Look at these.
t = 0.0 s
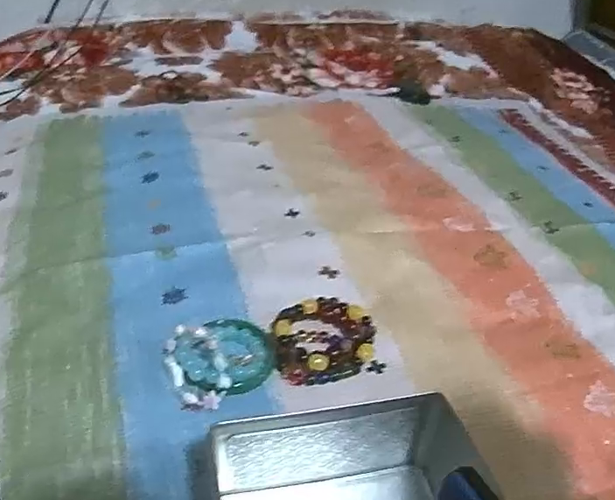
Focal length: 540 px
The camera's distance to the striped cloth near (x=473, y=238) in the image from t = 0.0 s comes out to 23.1 in.
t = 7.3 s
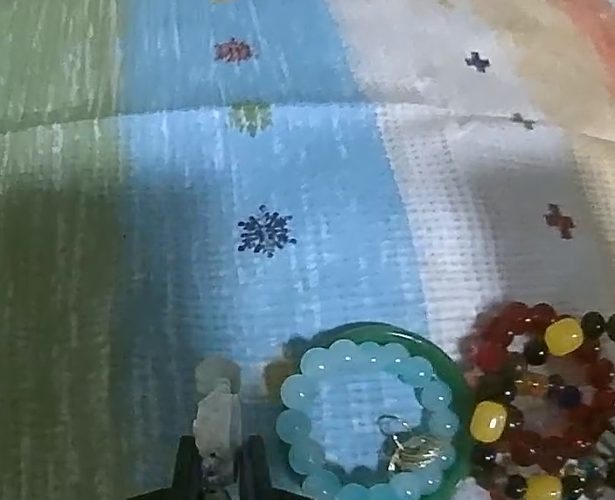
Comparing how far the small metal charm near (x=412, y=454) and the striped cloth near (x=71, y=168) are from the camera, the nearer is the small metal charm.
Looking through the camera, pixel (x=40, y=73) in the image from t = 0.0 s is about 35.4 in away.
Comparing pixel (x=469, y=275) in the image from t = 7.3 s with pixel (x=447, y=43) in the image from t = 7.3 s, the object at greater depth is pixel (x=447, y=43) in the image from t = 7.3 s.
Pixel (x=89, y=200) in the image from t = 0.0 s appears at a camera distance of 22.7 in.
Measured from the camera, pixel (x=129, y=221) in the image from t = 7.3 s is 8.0 in away.
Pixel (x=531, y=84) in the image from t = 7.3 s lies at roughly 11.6 in from the camera.
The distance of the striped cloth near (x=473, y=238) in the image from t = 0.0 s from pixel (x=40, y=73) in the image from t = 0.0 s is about 32.2 in.
